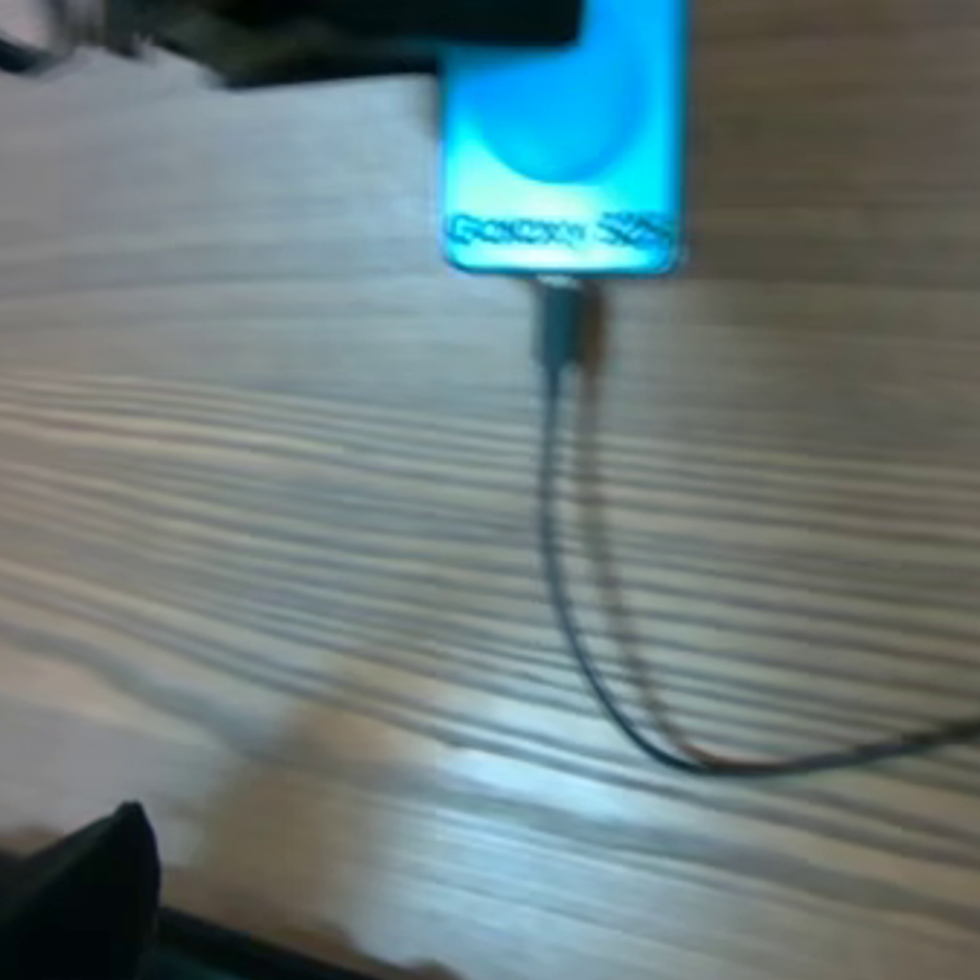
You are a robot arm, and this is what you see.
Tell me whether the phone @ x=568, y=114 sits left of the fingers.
Yes
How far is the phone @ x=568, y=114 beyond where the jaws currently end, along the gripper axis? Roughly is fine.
0.22 m
